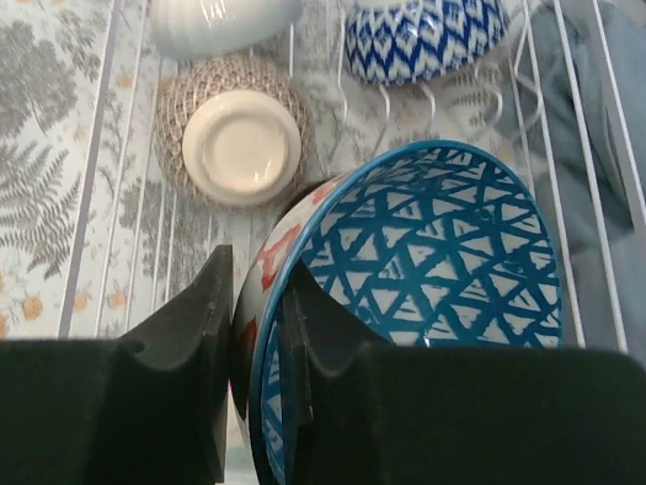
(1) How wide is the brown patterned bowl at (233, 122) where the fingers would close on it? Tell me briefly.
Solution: Around 10.2 cm across.
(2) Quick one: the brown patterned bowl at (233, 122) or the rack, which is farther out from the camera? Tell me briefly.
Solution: The rack, by depth.
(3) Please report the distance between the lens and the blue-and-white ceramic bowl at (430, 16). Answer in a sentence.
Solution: It's about 29.9 cm away.
